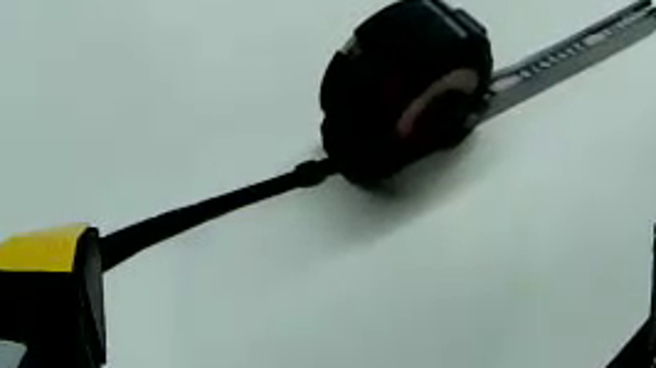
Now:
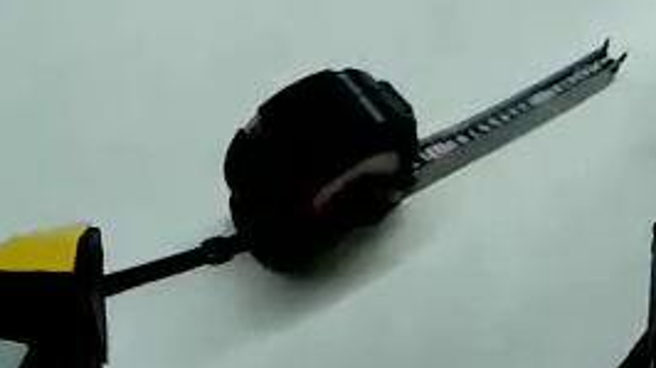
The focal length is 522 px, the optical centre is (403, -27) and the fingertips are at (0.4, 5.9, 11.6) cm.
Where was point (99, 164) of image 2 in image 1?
[170, 129]
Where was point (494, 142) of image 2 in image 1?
[554, 77]
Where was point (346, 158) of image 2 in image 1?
[432, 73]
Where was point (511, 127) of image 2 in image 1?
[569, 64]
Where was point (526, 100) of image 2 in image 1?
[580, 41]
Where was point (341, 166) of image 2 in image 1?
[428, 81]
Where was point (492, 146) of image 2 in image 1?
[552, 81]
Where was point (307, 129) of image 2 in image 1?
[397, 47]
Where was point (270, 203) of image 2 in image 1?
[360, 123]
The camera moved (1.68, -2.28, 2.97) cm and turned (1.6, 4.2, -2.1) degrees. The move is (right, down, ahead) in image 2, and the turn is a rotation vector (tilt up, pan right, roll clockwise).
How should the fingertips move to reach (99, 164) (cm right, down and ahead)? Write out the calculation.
In image 1: (170, 129)
Lens distortion: too large to triangulate
Estimated depth ≈ 22.4 cm
Right of the camera ≈ -15.7 cm
Down from the camera ≈ 9.8 cm
Offset = (right, down, depth) − fingertips = (-15.7, 9.8, 22.4) − (0.4, 5.9, 11.6) = (-16.1, 3.9, 10.8) cm
Between the fingers? no
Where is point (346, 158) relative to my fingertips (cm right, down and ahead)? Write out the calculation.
In image 1: (432, 73)
Lens distortion: too large to triangulate
Estimated depth ≈ 18.9 cm
Right of the camera ≈ -2.2 cm
Down from the camera ≈ 7.0 cm
Offset = (right, down, depth) − fingertips = (-2.2, 7.0, 18.9) − (0.4, 5.9, 11.6) = (-2.6, 1.1, 7.3) cm
Between the fingers? no
